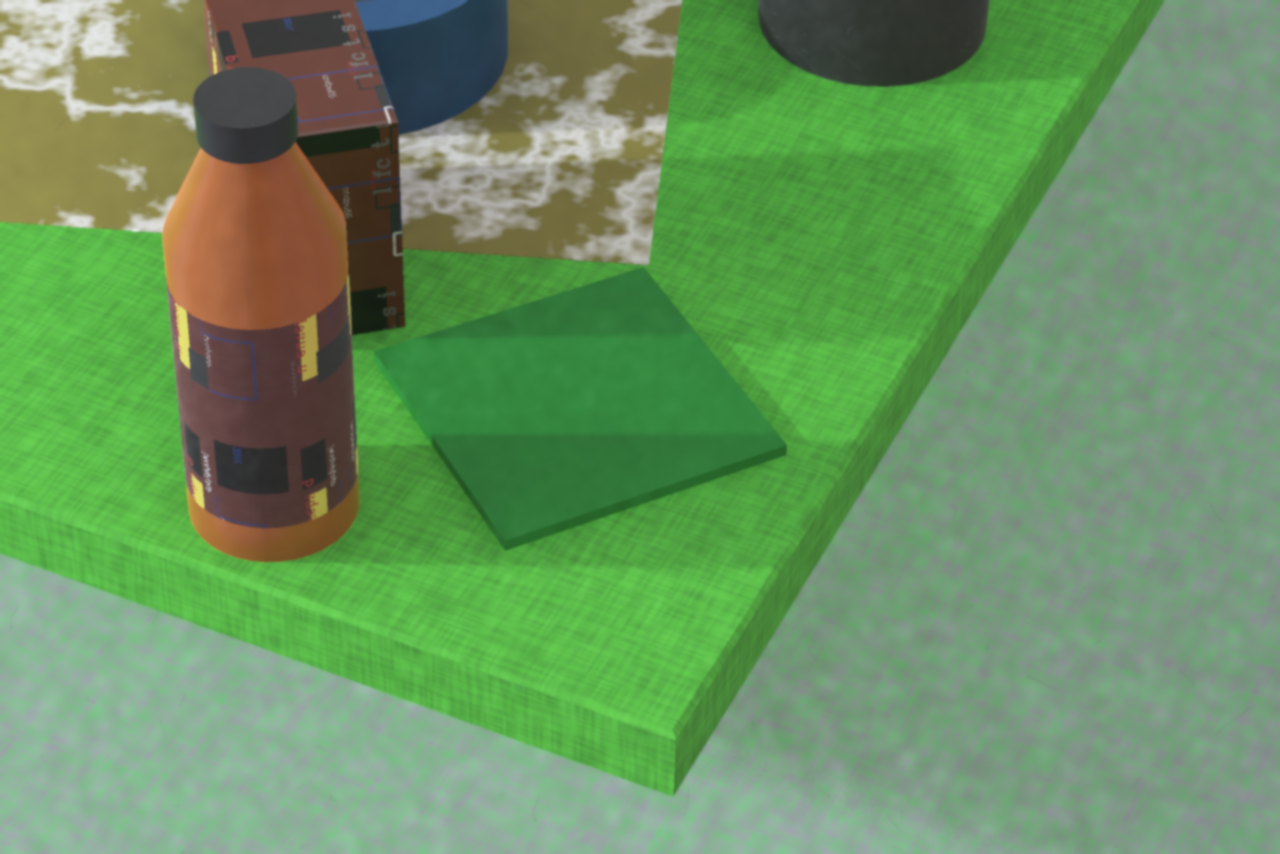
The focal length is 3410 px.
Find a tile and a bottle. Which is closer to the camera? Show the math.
Tile: pixel (577, 407), depth ≈ 113.3 cm
Bottle: pixel (261, 329), depth ≈ 101.8 cm
Depths: 101.8 < 113.3
Closer: bottle
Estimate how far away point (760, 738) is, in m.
1.85
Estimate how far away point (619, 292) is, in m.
1.18
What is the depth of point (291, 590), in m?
1.07
